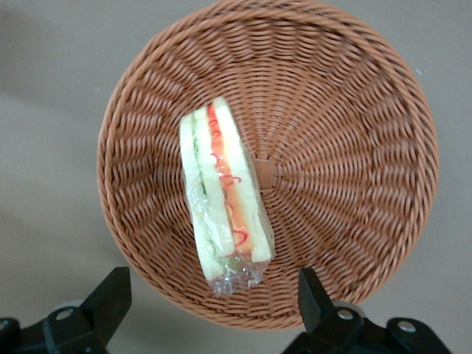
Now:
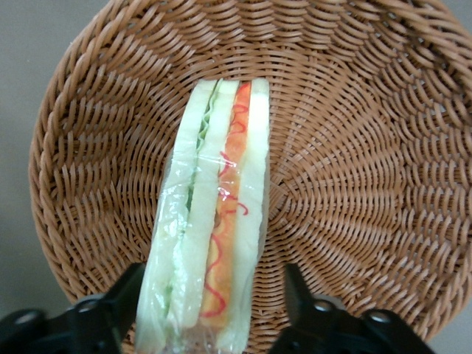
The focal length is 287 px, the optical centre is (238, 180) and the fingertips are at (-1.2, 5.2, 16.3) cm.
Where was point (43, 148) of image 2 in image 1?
[109, 205]
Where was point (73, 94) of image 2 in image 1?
[112, 163]
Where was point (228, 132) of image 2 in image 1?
[211, 139]
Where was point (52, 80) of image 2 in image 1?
[98, 157]
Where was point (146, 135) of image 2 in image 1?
[166, 169]
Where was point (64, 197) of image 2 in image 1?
[134, 231]
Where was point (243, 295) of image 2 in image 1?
[254, 225]
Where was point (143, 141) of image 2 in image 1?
[166, 175]
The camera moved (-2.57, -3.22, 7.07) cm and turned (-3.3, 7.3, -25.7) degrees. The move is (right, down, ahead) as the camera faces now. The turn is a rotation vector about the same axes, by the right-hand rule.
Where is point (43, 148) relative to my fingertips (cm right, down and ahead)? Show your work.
Same point in image 1: (109, 205)
Lens distortion: small
With the camera's turn undone = (109, 205) rotated by (3.3, -7.3, 25.7) degrees = (69, 119)
Disparity in y = 119 - 148 = -29 px
Pixels from centre = 119 - 180 = -61 px
Depth = (focal length · move down - pixels from centre · move ahead) / disparity = (287 · (-3.22) - (-61) · 7.07) / (-29) = (-924.14 - (-431.27)) / (-29) = -492.87 / (-29) = 17.0 cm
Right of the camera = (x - centre x) · depth / focal length = (43 - 238) · 17.0 / 287 = -11.6 cm
Down from the camera = (y - centre y) · depth / focal length = (148 - 180) · 17.0 / 287 = -1.9 cm
From the fingertips = (right, down, depth) - fingertips = (-11.6, -1.9, 17.0) - (-1.2, 5.2, 16.3) = (-10.4, -7.1, 0.7) cm
Between the fingers? no
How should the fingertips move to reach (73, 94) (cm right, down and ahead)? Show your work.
Same point in image 1: (112, 163)
Lens distortion: small, but the point shifts too little to triangulate reliably
Depth ≈ 16.4 cm
Right of the camera = (x - centre x) · depth / focal length = (73 - 238) · 16.4 / 287 = -9.4 cm
Down from the camera = (y - centre y) · depth / focal length = (94 - 180) · 16.4 / 287 = -4.9 cm
From the fingertips = (right, down, depth) - fingertips = (-9.4, -4.9, 16.4) - (-1.2, 5.2, 16.3) = (-8.2, -10.1, 0.1) cm
Between the fingers? no
